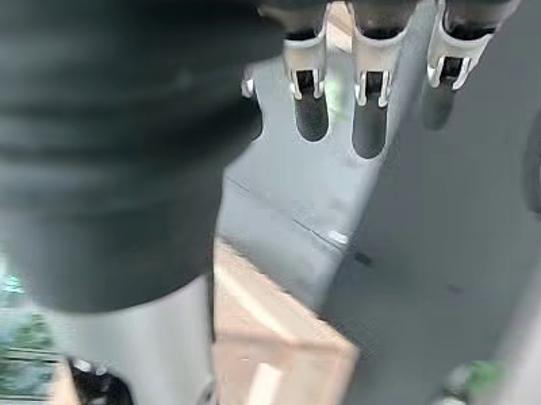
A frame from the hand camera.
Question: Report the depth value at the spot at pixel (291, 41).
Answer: 14.1 cm

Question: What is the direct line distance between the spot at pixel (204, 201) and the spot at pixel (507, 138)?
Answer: 55.0 cm

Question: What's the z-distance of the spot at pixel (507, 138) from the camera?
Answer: 51.8 cm

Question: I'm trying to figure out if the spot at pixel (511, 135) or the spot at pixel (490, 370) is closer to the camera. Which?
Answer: The spot at pixel (511, 135)

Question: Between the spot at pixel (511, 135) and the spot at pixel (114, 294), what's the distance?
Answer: 56.6 cm

